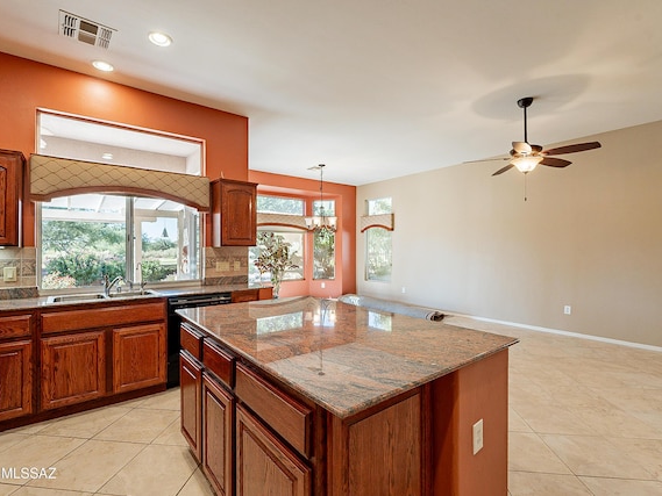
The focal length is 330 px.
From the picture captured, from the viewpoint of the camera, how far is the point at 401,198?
748cm

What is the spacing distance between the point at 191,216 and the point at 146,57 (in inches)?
67.8

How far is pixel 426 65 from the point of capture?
294 cm

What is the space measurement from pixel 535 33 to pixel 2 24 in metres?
3.93

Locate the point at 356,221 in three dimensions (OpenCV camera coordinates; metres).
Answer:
(0.66, -0.69, 8.55)

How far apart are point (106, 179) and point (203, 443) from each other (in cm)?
252

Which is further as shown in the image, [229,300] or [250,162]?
[250,162]

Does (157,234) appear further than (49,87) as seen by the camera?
Yes

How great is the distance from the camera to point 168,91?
3332mm

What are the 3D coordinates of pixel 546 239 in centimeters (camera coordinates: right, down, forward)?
(338, -13, 521)

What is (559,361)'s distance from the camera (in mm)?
3858

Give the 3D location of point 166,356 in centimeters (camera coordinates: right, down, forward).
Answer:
(-150, 99, 298)

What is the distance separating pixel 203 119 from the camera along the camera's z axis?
369cm

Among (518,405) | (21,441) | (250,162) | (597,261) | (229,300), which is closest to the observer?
(21,441)

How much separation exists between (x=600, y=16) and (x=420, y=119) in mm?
1993

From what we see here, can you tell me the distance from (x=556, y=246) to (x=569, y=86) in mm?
2609

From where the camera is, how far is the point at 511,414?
2674 millimetres

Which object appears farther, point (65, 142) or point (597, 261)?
point (597, 261)

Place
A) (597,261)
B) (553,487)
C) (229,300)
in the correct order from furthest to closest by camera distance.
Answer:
(597,261), (229,300), (553,487)

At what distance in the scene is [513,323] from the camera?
5632 millimetres

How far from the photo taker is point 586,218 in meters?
4.80

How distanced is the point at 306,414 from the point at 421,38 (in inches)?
109

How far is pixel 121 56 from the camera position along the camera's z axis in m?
2.73
